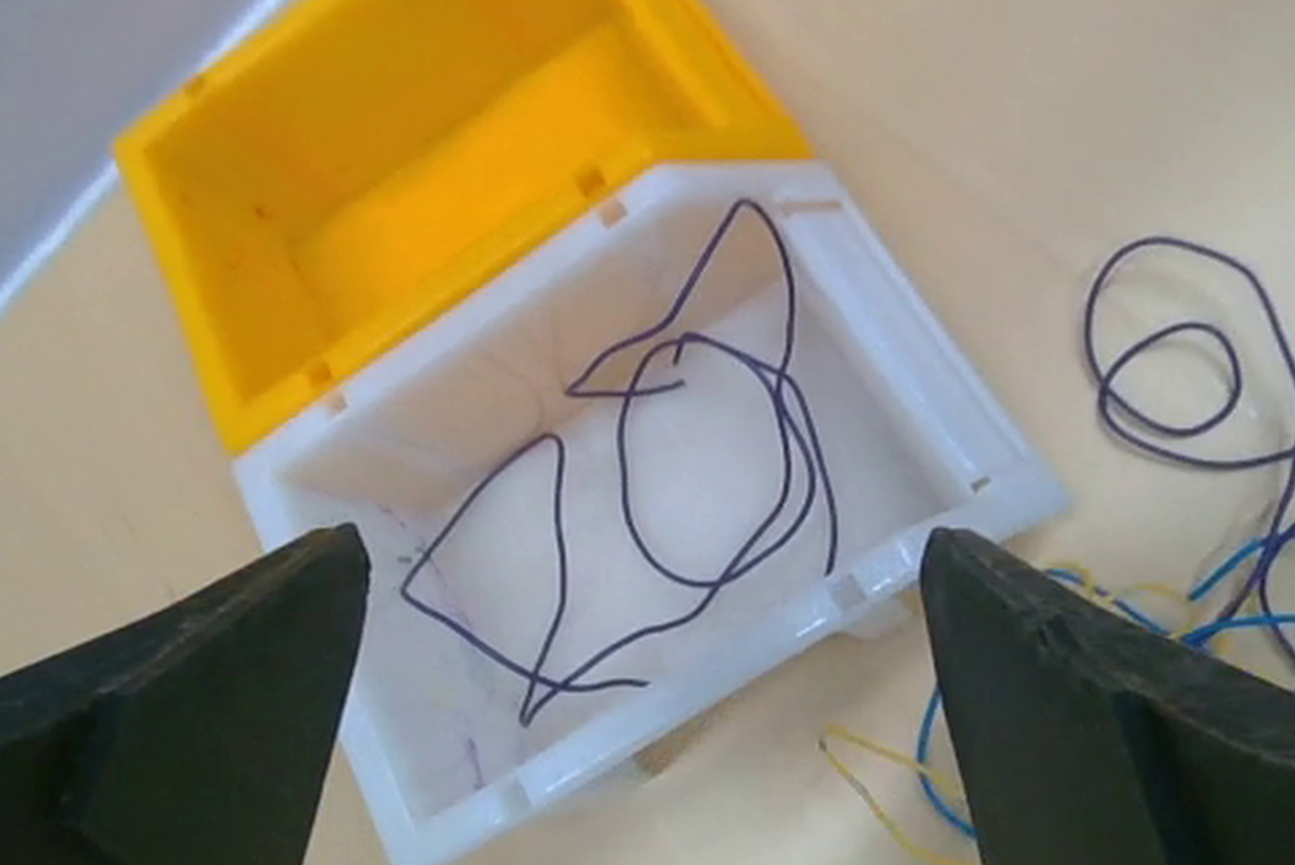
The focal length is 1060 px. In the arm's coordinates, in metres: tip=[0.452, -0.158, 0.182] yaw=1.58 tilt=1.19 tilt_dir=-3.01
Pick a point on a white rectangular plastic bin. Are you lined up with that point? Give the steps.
White rectangular plastic bin: at (924, 451)
Where the gripper would land if lowered vertically: (785, 614)
Gap right in the picture ≈ 0.029 m
Gap up in the picture ≈ 0.043 m
Picture right, in the arm's axes = (cos(yaw), sin(yaw)) = (cos(1.58), sin(1.58)) = (-0.009, 1.000)
Picture up, in the arm's axes = (-sin(yaw), cos(yaw)) = (-1.000, -0.009)
Move = gap right × picture right + gap up × picture up = 0.029 × (-0.009, 1.000) + 0.043 × (-1.000, -0.009) = (-0.043, 0.029) m
Target = tip + move = (0.452, -0.158) + (-0.043, 0.029) = (0.409, -0.129) m
Distance to move = √((-0.043)² + 0.029²) = 0.052 m
Lined up (within 0.02 m)? 0.052 ≥ 0.02, so no
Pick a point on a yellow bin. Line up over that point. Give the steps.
Yellow bin: at (510, 55)
Where the gripper would land if lowered vertically: (785, 614)
Gap right in the picture ≈ -0.103 m
Gap up in the picture ≈ 0.203 m
Picture right, in the arm's axes = (cos(yaw), sin(yaw)) = (cos(1.58), sin(1.58)) = (-0.009, 1.000)
Picture up, in the arm's axes = (-sin(yaw), cos(yaw)) = (-1.000, -0.009)
Move = gap right × picture right + gap up × picture up = -0.103 × (-0.009, 1.000) + 0.203 × (-1.000, -0.009) = (-0.202, -0.105) m
Target = tip + move = (0.452, -0.158) + (-0.202, -0.105) = (0.250, -0.263) m
Distance to move = √((-0.202)² + (-0.105)²) = 0.228 m
Lined up before moving (within 0.02 m)? 0.228 ≥ 0.02, so no
